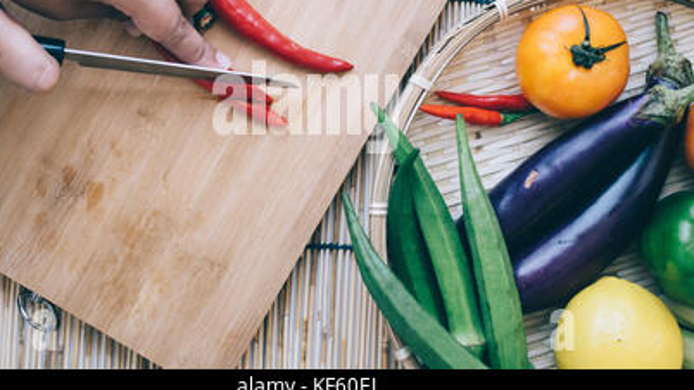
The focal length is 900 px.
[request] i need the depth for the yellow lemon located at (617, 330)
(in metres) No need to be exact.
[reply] 0.46 metres from the camera.
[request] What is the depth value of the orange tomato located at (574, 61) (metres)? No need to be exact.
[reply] I'd estimate 0.48 metres.
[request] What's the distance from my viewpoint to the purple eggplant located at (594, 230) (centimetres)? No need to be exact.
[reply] Around 49 centimetres.
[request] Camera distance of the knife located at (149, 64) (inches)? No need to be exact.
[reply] It's about 20 inches away.
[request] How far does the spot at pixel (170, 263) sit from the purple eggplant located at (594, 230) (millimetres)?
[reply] 240 millimetres
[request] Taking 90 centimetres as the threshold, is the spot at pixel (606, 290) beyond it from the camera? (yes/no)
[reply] No
